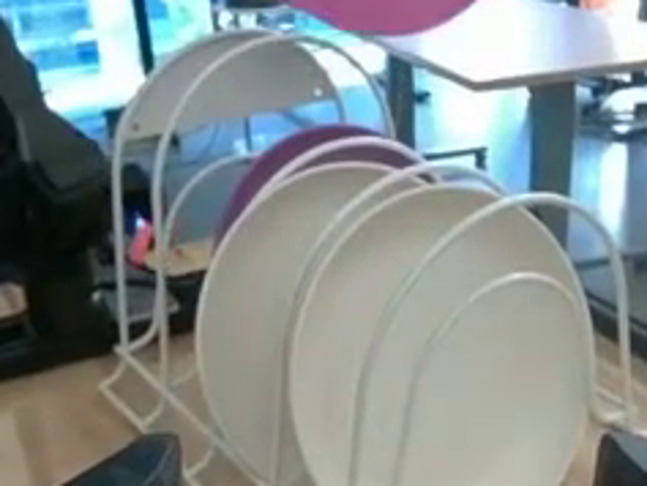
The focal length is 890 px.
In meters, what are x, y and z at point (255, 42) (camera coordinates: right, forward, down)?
(-0.044, 0.592, -0.130)

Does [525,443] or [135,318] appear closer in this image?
[525,443]

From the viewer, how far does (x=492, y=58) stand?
2.27 m

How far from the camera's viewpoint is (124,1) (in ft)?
12.91

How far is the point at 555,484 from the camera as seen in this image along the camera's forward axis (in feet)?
1.56

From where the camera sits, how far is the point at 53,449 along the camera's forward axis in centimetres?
57.6

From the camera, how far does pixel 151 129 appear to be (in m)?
0.59

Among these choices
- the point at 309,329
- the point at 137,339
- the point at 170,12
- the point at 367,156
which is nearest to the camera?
the point at 309,329

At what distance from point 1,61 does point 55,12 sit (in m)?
3.44

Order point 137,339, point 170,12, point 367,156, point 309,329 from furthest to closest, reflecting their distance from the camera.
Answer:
point 170,12 → point 137,339 → point 367,156 → point 309,329

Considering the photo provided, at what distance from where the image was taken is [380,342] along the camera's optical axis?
0.40 meters

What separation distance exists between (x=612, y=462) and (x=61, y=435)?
1.799 feet

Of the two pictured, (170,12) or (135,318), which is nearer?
(135,318)

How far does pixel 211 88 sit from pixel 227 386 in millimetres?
226

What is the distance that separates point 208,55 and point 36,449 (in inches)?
11.18

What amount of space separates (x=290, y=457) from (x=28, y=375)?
308mm

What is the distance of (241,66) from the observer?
1.958 feet

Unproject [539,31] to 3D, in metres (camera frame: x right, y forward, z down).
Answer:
(0.618, 2.573, -0.601)

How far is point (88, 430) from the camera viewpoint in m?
0.60

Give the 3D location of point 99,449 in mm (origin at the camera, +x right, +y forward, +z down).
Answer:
(-148, 576, 136)

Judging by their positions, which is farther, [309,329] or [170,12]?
[170,12]

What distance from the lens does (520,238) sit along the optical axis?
44.0 cm

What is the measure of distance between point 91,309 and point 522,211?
38.0 centimetres
